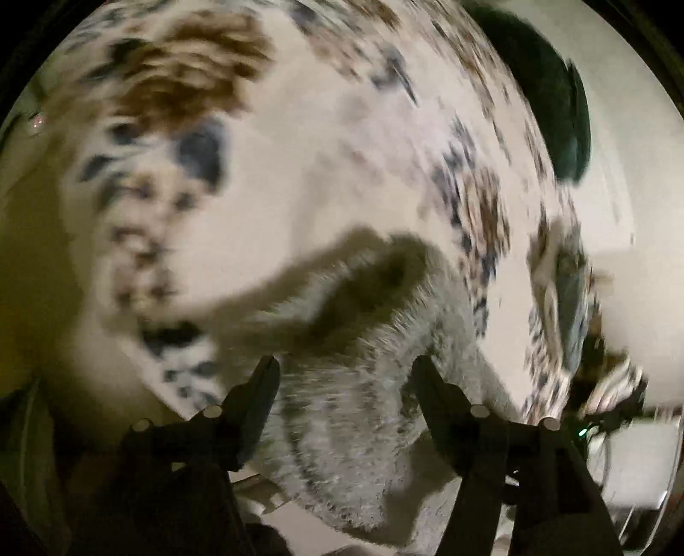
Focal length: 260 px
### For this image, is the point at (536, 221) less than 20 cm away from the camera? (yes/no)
no

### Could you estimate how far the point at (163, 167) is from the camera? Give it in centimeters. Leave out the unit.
11.6

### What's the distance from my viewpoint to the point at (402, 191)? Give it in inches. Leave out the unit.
7.9

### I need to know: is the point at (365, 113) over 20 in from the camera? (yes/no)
no

